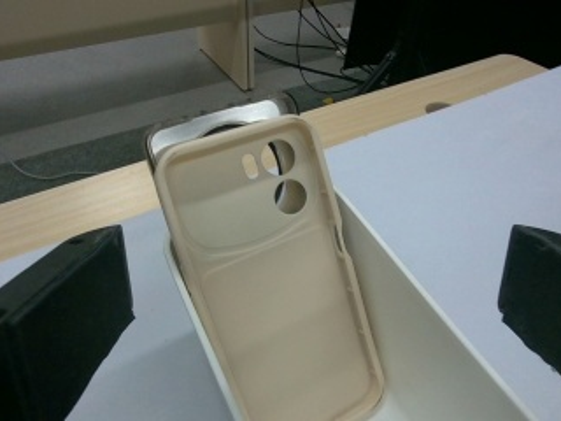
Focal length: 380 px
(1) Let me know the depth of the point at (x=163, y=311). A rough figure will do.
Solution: Around 0.26 m.
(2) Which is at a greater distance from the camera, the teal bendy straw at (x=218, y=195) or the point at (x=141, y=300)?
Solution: Not in the image.
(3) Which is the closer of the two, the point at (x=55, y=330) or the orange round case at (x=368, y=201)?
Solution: Not in this picture.
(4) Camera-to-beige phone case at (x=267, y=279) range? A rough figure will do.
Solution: Around 0.19 m.
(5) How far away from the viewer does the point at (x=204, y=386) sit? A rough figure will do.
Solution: Around 0.23 m.
